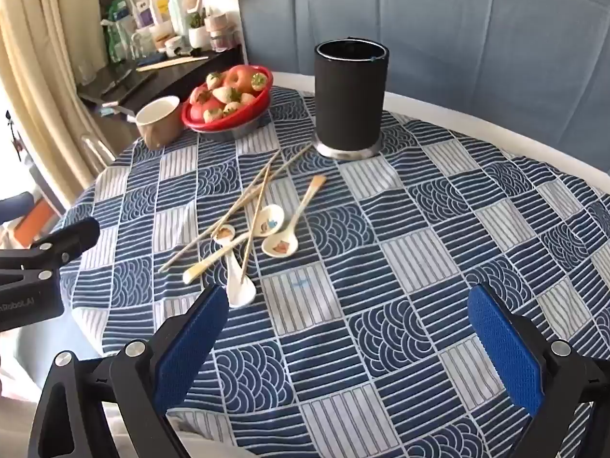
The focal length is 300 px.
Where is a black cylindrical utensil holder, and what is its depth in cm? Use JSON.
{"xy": [351, 67], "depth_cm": 35.3}
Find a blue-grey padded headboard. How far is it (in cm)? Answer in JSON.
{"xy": [563, 13], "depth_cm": 30.8}
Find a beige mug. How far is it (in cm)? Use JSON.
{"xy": [158, 122], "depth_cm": 44.5}
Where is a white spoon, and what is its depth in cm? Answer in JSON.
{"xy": [282, 244], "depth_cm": 35.4}
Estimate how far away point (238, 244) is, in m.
0.345
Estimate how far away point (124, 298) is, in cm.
29.3
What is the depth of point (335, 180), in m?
0.431
